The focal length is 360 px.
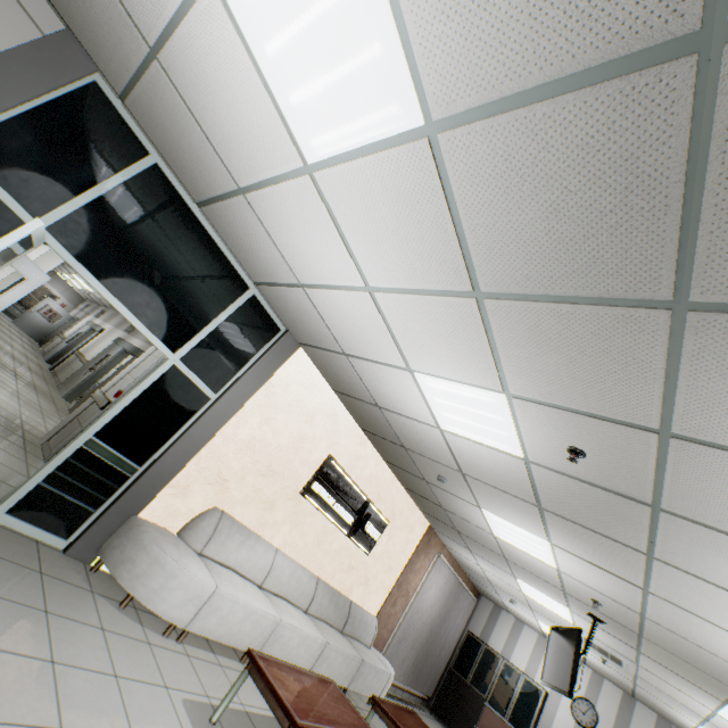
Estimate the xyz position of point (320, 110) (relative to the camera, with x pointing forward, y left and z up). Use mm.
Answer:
(2062, 248, 1434)

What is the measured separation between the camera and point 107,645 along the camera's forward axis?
2883mm

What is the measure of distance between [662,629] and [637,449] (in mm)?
3883

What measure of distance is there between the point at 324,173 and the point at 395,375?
84.8 inches

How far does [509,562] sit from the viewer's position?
6668 mm

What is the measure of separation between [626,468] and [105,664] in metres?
4.12

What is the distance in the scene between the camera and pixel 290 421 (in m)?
5.20

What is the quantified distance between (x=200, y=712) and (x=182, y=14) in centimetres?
503

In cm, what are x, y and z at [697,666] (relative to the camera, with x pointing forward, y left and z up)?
(471, -432, -391)

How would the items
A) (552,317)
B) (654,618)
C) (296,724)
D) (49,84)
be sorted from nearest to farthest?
(552,317), (296,724), (49,84), (654,618)

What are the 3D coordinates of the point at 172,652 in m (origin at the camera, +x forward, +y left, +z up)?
(3.45, 1.82, -2.73)

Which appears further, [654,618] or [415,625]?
[415,625]

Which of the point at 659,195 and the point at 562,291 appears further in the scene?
the point at 562,291

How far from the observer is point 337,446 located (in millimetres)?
5941

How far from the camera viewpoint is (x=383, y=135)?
1.93 metres

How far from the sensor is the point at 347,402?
220 inches

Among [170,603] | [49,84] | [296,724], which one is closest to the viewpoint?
[296,724]

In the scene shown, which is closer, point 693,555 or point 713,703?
point 693,555

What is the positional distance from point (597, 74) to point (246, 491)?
16.9ft

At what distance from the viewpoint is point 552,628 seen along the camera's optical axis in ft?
21.0

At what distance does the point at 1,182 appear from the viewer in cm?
290

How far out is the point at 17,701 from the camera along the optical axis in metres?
1.98

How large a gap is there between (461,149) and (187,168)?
284cm
